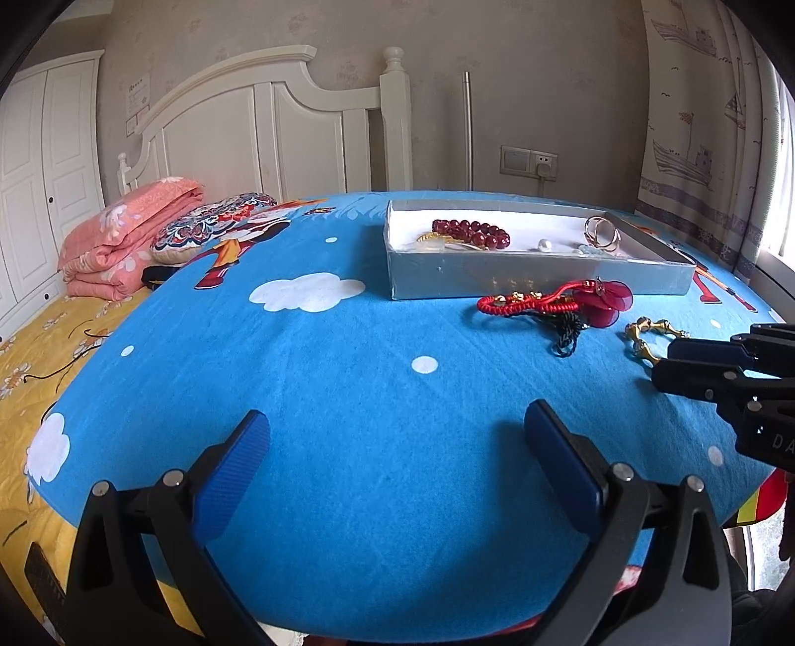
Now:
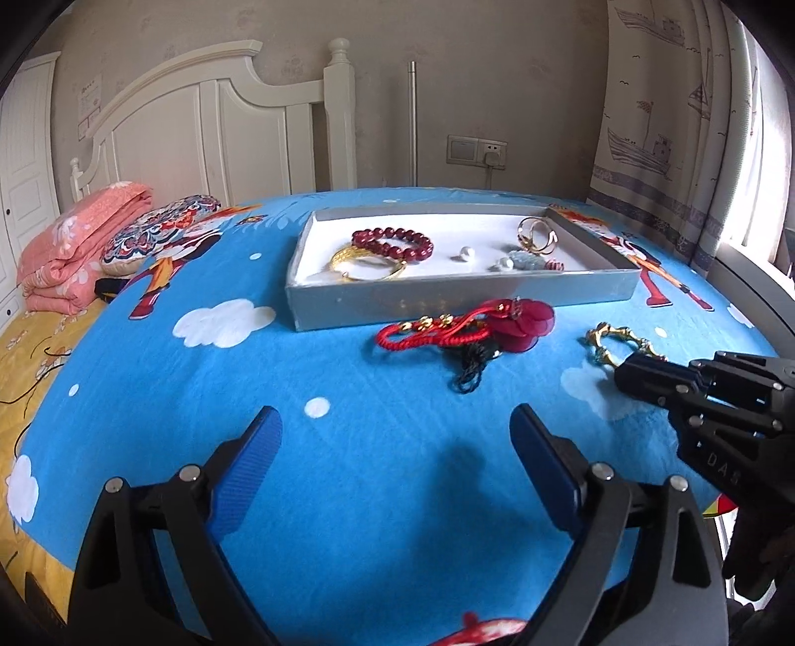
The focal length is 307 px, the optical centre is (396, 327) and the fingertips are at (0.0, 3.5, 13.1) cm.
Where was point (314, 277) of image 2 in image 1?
[413, 246]
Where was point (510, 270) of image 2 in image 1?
[588, 256]
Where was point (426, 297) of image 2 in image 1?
[515, 275]
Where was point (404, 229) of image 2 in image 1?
[479, 222]
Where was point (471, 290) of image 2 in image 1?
[556, 271]
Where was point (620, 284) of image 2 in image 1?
[679, 278]
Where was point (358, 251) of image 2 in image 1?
[440, 237]
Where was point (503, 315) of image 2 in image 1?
[589, 290]
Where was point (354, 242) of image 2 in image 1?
[436, 229]
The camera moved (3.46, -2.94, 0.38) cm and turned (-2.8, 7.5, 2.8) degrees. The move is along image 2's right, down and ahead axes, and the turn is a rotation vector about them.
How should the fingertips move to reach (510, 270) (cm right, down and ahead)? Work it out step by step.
Match in image 1: (588, 256)
Lens distortion: too large to triangulate
Estimated depth ≈ 24.8 cm
Right of the camera ≈ 9.8 cm
Down from the camera ≈ -4.9 cm
From the fingertips = (right, down, depth) - fingertips = (9.8, -4.9, 24.8) - (0.0, 3.5, 13.1) = (9.8, -8.4, 11.7) cm
Would closing now pinch that exact spot? no
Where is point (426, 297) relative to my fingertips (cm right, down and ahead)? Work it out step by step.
Match in image 1: (515, 275)
Lens distortion: too large to triangulate
Estimated depth ≈ 19.1 cm
Right of the camera = (x - centre x) * depth / focal length = (426 - 396) * 19.1 / 307 = 1.9 cm
Down from the camera = (y - centre y) * depth / focal length = (297 - 327) * 19.1 / 307 = -1.9 cm
From the fingertips = (right, down, depth) - fingertips = (1.9, -1.9, 19.1) - (0.0, 3.5, 13.1) = (1.9, -5.4, 6.0) cm
Would closing now pinch that exact spot? no
